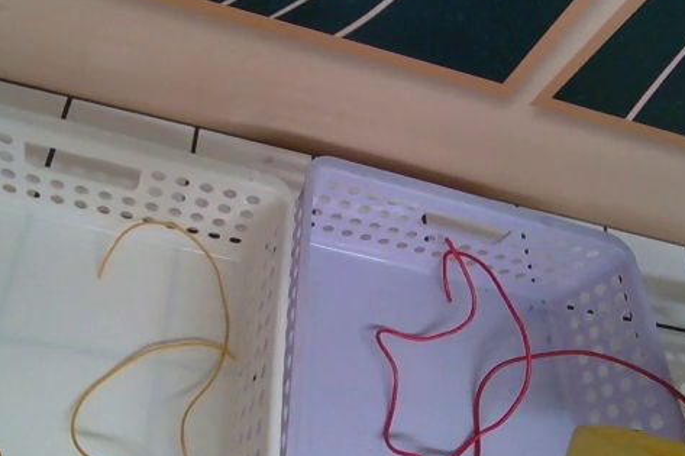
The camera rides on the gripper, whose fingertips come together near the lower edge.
Looking at this frame, how far are the fingertips from the white basket at pixel (x=13, y=326)? Answer: 29.0 centimetres
Sideways adjustment for the lilac basket at pixel (x=374, y=226)? Answer: right by 6.8 centimetres
Give the along-axis distance from the fingertip plane to the lilac basket at pixel (x=374, y=226). Answer: 30.3 centimetres
